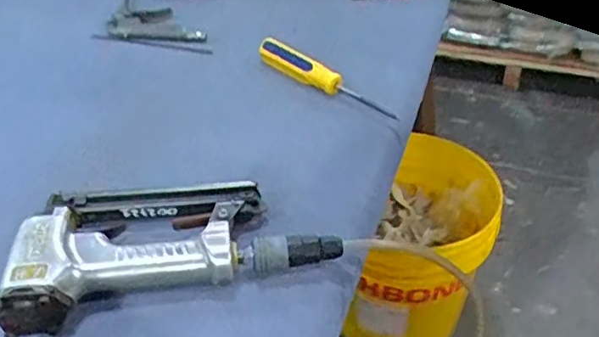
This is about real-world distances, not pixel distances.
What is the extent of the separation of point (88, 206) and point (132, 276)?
96 mm

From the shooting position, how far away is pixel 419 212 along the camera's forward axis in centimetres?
130.6

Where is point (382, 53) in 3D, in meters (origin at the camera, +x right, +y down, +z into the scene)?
(0.125, -0.175, 0.925)

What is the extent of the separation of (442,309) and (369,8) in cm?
56.2

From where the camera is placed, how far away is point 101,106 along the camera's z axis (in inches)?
25.09

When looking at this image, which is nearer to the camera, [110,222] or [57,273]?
[57,273]

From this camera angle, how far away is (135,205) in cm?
52.3

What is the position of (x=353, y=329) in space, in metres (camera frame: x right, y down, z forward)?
(0.109, 0.327, 1.231)

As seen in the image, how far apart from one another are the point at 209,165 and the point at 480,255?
0.666 m

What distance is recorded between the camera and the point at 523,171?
157.3 centimetres

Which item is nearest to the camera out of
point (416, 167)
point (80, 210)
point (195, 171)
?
point (80, 210)

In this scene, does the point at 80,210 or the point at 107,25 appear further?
the point at 107,25

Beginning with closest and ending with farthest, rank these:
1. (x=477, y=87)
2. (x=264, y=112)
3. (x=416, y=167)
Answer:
(x=264, y=112)
(x=416, y=167)
(x=477, y=87)

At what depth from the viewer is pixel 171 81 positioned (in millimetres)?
696

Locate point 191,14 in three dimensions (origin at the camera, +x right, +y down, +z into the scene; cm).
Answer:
(-15.3, -21.7, 86.0)

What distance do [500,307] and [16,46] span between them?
1049 millimetres

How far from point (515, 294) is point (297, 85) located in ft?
2.836

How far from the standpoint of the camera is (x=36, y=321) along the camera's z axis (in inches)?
16.62

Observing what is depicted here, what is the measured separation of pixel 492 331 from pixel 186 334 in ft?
3.104

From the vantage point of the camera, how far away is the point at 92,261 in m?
0.455

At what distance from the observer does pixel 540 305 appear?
1.307 meters

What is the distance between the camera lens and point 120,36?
0.785 meters

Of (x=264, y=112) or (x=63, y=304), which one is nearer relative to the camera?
(x=63, y=304)
